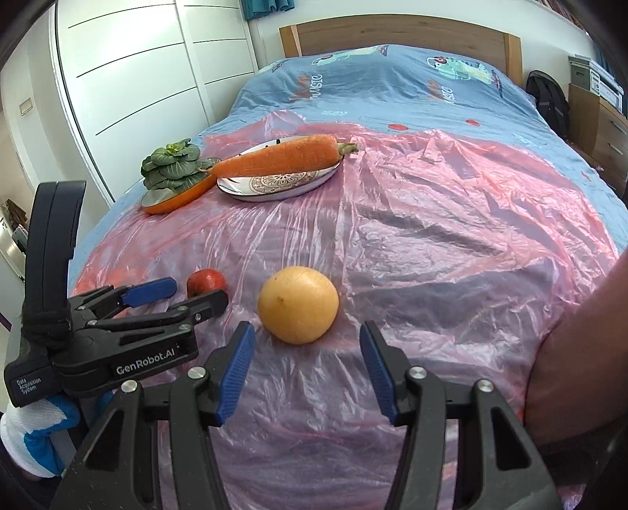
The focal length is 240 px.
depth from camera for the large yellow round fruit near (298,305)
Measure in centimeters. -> 14
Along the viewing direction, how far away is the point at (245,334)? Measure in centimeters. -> 11
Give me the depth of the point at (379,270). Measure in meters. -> 0.17
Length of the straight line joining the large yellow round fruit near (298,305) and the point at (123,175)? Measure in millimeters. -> 1046
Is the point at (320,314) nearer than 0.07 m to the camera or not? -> No.
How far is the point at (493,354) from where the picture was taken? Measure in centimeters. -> 11
